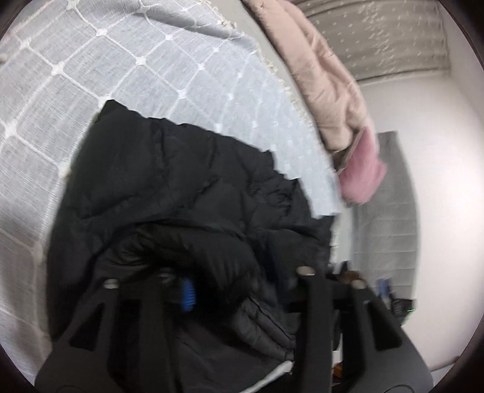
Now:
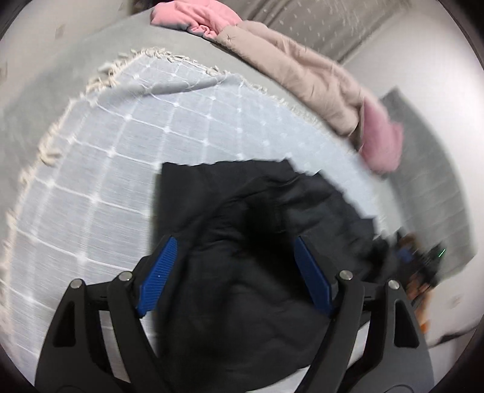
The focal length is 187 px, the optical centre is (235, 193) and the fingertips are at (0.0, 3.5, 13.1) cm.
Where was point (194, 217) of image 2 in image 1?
[120, 200]
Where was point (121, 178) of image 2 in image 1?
[51, 108]
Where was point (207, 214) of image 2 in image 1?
[141, 200]
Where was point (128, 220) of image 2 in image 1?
[37, 172]
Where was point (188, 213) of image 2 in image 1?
[113, 191]
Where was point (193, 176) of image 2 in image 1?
[139, 132]
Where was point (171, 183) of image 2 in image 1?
[106, 134]
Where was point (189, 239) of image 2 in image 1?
[102, 234]
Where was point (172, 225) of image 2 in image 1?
[81, 205]
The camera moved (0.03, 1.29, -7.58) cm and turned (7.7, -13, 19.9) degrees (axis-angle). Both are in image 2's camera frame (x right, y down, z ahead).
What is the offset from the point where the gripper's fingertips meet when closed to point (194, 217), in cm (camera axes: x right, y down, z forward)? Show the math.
Match in image 1: (120, 200)
Lens distortion: too large to triangulate
Estimated depth: about 20.2 cm
Right of the camera = (x - centre x) * depth / focal length = (194 - 235) * 20.2 / 187 = -4.4 cm
Down from the camera = (y - centre y) * depth / focal length = (217 - 193) * 20.2 / 187 = 2.6 cm
Offset = (right, down, depth) - fingertips = (-4.4, 2.6, 20.2) - (0.0, 3.5, 13.1) = (-4.4, -0.9, 7.1) cm
Between the fingers? no
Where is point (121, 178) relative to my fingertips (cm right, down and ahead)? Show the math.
Match in image 1: (51, 108)
Lens distortion: too large to triangulate
Estimated depth: about 18.8 cm
Right of the camera: about -13.4 cm
Down from the camera: about -1.8 cm
Offset = (right, down, depth) - fingertips = (-13.4, -1.8, 18.8) - (0.0, 3.5, 13.1) = (-13.4, -5.3, 5.7) cm
Between the fingers? no
